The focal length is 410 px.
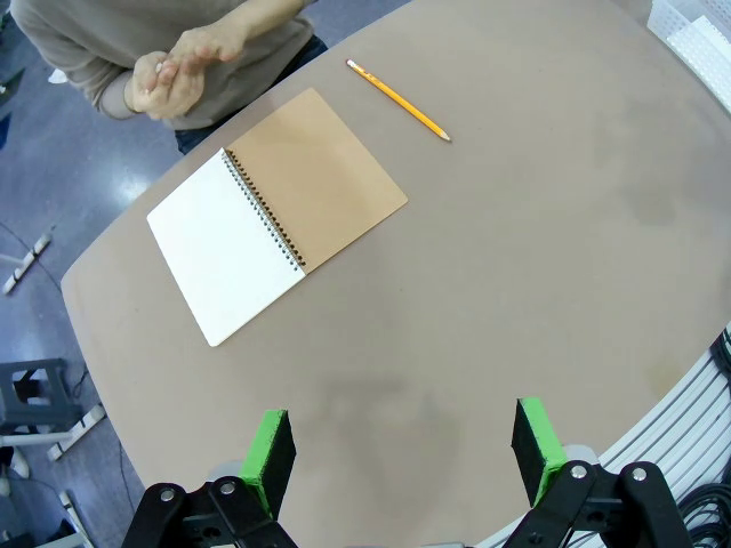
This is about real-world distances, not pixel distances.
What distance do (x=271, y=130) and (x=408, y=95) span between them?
178mm

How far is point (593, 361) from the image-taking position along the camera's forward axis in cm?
38.0

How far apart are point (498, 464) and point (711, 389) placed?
1.317ft

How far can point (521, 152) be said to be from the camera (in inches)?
16.98

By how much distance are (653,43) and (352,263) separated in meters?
0.540

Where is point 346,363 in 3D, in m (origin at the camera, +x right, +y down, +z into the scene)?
(-0.019, 0.088, 0.429)

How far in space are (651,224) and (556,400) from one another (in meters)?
0.227

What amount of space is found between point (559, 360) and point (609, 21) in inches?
19.10

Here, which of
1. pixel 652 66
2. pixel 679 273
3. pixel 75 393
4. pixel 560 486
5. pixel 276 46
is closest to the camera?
pixel 560 486

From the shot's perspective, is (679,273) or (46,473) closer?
(679,273)

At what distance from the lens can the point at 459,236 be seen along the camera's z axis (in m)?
0.429

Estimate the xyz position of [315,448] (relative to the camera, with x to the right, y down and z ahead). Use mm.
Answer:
(-53, 182, 420)

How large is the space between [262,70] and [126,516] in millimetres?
1802

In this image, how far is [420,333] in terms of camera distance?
0.420 m

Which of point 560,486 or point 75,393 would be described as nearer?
point 560,486

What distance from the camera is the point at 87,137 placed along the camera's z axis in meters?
1.708

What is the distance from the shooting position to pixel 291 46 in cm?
65.8

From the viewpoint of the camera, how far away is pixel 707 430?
0.447 m

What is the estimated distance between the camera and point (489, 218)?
1.399 feet

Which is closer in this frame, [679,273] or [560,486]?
[560,486]

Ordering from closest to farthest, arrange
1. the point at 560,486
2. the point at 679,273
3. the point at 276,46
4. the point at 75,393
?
the point at 560,486, the point at 679,273, the point at 276,46, the point at 75,393

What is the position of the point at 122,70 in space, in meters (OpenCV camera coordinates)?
(-0.376, -0.325, 0.504)

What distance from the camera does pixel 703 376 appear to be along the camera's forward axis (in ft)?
1.520
